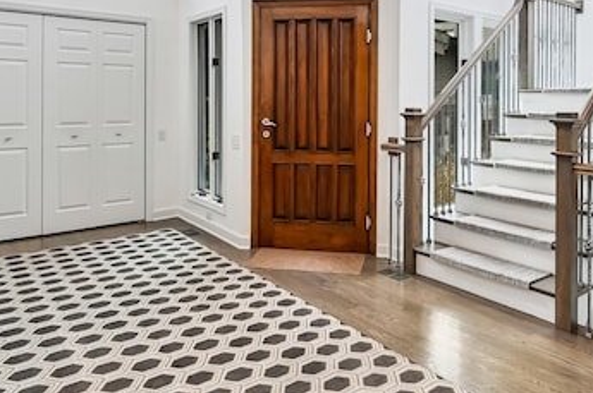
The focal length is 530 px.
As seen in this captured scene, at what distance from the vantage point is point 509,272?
356 centimetres

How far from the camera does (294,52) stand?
4.59m

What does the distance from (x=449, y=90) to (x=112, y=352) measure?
2986mm

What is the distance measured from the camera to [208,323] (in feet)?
10.8

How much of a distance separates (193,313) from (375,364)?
1.23m

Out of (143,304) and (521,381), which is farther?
(143,304)

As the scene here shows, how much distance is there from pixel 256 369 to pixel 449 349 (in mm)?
1033

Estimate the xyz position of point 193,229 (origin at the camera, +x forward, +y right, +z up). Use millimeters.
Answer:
(5494, -1017, -303)

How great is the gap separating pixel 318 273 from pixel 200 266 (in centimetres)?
93

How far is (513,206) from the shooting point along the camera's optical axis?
3.97 metres

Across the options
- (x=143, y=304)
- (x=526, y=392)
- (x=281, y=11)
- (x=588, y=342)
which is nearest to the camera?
(x=526, y=392)

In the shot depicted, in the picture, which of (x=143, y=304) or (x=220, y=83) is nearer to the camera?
(x=143, y=304)

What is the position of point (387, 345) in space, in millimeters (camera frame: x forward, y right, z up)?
(2995, 503, -798)

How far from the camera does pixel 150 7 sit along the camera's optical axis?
18.0 feet

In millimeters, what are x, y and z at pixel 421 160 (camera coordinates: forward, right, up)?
(4126, 991, 290)

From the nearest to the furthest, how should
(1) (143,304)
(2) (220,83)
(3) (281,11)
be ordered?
(1) (143,304) → (3) (281,11) → (2) (220,83)

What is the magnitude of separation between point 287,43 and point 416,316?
8.38 feet

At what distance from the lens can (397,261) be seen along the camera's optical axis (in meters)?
4.43

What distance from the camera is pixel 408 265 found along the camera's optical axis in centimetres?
418

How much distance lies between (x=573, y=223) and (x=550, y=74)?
2.79 metres

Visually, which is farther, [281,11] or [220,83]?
[220,83]

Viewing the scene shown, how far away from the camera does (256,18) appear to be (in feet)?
15.1

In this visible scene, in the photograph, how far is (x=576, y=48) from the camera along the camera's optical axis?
580 cm
